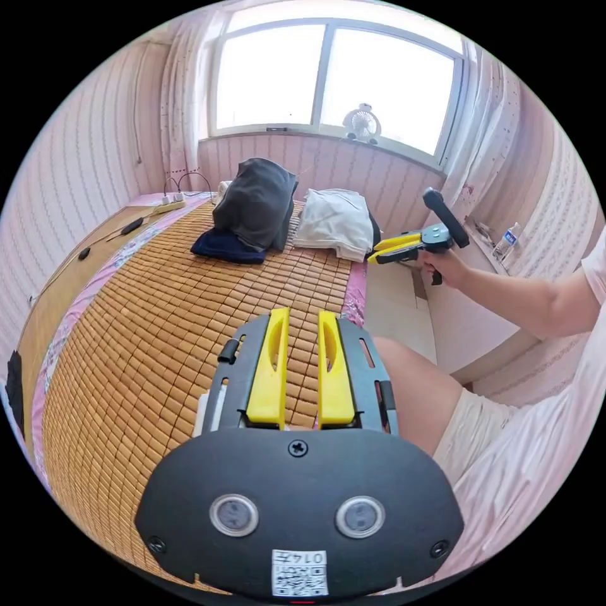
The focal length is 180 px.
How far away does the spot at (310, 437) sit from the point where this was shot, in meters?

It's roughly 0.048 m from the lens.

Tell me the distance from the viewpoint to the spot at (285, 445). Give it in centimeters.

Its depth is about 4.5 cm.

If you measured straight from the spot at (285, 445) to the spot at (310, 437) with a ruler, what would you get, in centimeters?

Roughly 0.9 cm in a straight line.

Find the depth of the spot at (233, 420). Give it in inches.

Maybe 2.2 in.

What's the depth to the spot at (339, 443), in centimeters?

The spot at (339, 443) sits about 4.6 cm away.

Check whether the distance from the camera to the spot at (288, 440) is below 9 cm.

yep

